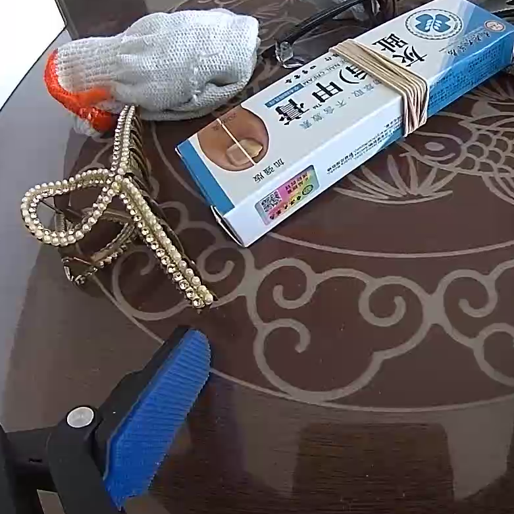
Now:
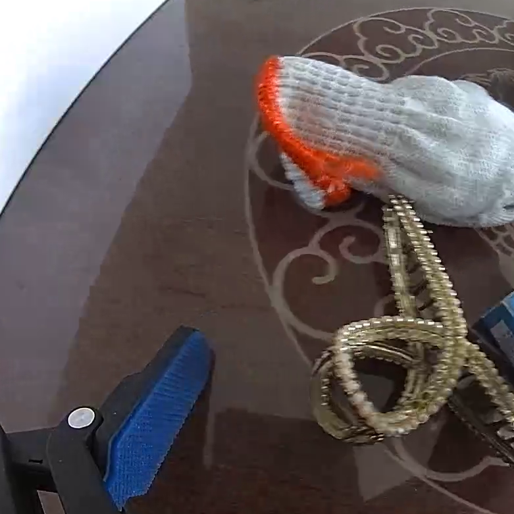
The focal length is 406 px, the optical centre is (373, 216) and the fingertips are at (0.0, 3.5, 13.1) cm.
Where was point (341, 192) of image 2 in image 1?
[99, 117]
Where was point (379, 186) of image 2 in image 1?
[118, 104]
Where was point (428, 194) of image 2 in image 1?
[140, 94]
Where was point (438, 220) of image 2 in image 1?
[165, 114]
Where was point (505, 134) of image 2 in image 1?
[195, 28]
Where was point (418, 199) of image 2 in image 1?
[137, 101]
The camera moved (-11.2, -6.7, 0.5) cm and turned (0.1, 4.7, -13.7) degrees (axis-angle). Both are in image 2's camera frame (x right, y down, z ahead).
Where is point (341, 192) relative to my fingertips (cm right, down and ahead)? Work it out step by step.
In image 1: (99, 117)
Lens distortion: too large to triangulate
Estimated depth ≈ 13.8 cm
Right of the camera = (x - centre x) × depth / focal length = (341 - 373) × 13.8 / 406 = -1.1 cm
Down from the camera = (y - centre y) × depth / focal length = (192 - 216) × 13.8 / 406 = -0.8 cm
From the fingertips = (right, down, depth) - fingertips = (-1.1, -0.8, 13.8) - (0.0, 3.5, 13.1) = (-1.1, -4.3, 0.7) cm
If I closed now, would that point be between the fingertips? no
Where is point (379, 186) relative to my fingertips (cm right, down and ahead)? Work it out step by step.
In image 1: (118, 104)
Lens distortion: too large to triangulate
Estimated depth ≈ 13.8 cm
Right of the camera = (x - centre x) × depth / focal length = (379 - 373) × 13.8 / 406 = 0.2 cm
Down from the camera = (y - centre y) × depth / focal length = (186 - 216) × 13.8 / 406 = -1.0 cm
From the fingertips = (right, down, depth) - fingertips = (0.2, -1.0, 13.8) - (0.0, 3.5, 13.1) = (0.2, -4.5, 0.7) cm
If I closed now, would that point be between the fingertips? no
